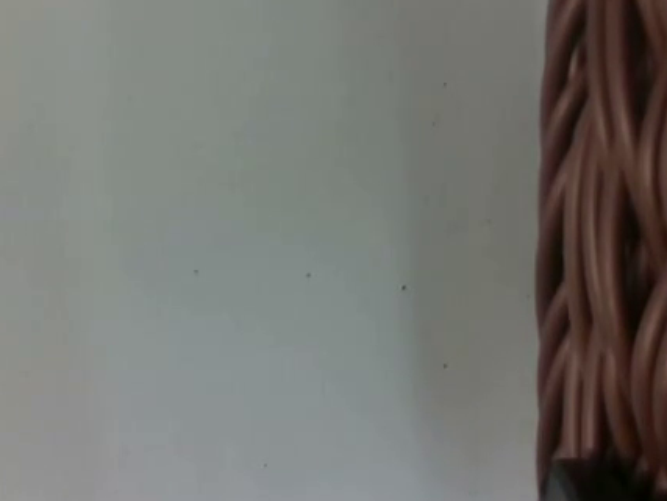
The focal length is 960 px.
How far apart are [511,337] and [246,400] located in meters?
0.09

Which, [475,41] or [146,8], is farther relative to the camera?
[475,41]

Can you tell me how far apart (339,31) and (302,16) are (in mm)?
12

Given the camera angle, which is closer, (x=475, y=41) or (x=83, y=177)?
(x=83, y=177)

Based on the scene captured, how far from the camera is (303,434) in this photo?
264 millimetres

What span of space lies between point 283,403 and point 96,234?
69 mm

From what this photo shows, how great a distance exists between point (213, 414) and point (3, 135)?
0.292 ft

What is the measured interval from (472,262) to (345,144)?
0.177 ft

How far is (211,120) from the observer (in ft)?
0.81

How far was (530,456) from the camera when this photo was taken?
29.9 cm

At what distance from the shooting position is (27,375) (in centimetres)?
22.9

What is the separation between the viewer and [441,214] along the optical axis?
281 mm

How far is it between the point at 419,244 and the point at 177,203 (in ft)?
0.24

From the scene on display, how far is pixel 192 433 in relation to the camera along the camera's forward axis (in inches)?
9.81

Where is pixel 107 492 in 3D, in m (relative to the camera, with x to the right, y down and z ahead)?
(-0.057, 0.061, 0.239)

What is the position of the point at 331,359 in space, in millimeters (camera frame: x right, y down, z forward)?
(0, 30, 267)

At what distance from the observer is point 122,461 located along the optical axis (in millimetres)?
241

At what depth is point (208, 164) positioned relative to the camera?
0.25 m

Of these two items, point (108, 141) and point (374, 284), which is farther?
point (374, 284)

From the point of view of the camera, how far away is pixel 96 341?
0.24 meters

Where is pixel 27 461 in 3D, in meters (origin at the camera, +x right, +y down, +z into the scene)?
(-0.075, 0.052, 0.230)
